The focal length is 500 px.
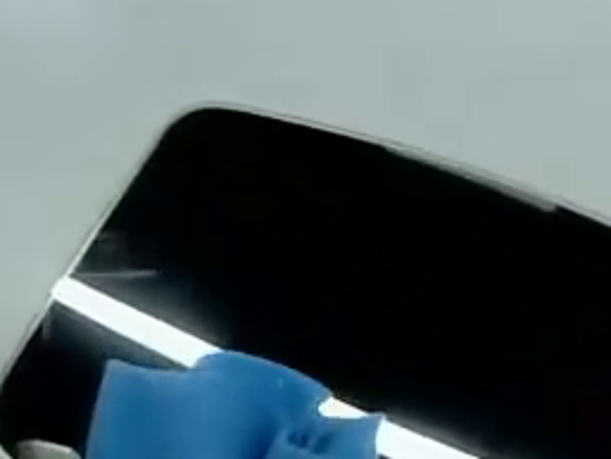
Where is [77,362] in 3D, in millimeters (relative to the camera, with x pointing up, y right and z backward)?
(-44, -74, -149)

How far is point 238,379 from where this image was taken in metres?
0.120

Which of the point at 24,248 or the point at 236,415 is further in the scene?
the point at 24,248

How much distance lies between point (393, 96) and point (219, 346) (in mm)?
126

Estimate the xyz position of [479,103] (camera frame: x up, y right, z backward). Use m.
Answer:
(0.054, 0.076, -0.202)

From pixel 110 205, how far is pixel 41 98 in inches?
4.05

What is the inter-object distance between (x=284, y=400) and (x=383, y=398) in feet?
0.110

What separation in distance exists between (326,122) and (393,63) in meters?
0.049

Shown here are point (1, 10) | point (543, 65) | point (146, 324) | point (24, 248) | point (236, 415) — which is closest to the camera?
point (236, 415)

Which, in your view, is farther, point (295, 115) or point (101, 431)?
point (295, 115)

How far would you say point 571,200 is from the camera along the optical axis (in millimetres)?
171

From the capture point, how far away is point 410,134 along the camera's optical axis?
19.5 centimetres

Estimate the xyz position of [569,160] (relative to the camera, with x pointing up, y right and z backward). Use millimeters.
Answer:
(30, 108, -182)

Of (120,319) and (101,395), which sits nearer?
(101,395)

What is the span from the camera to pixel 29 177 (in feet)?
0.669

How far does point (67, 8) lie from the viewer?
0.960 ft

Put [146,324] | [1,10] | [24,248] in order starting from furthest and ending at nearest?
[1,10]
[24,248]
[146,324]

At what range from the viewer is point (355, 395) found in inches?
5.42

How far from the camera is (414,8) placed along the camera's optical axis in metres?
0.243

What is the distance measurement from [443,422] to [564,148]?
123 millimetres

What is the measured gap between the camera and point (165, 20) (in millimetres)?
260

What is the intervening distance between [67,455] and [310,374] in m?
0.080

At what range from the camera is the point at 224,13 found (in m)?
0.256
